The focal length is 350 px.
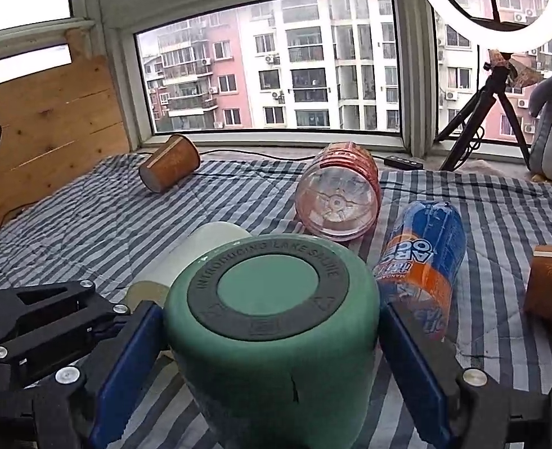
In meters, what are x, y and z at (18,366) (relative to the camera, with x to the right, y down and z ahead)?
(-0.094, 0.054, 0.094)

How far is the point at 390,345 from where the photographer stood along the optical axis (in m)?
0.103

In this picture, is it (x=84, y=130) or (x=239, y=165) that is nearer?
(x=239, y=165)

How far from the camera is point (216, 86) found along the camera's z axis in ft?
2.446

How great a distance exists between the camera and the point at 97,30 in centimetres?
69.1

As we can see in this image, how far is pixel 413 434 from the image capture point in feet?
0.521

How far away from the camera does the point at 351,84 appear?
622mm

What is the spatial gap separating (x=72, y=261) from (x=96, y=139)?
1.592 ft

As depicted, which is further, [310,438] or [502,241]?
[502,241]

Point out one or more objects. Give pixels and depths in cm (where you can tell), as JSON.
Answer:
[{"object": "blue-orange bottle", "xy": [426, 268], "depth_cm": 20.0}, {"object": "pink clear bottle", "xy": [339, 200]}]

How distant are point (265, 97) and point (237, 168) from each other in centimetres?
23.7

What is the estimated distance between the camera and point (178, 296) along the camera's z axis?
0.115 metres

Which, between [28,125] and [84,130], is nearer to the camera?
[28,125]

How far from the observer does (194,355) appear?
96mm

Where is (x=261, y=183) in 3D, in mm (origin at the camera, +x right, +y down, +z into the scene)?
(-20, -58, 495)

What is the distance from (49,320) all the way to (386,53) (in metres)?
0.639

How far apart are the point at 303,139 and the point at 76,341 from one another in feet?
1.999

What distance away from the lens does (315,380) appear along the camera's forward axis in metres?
0.092
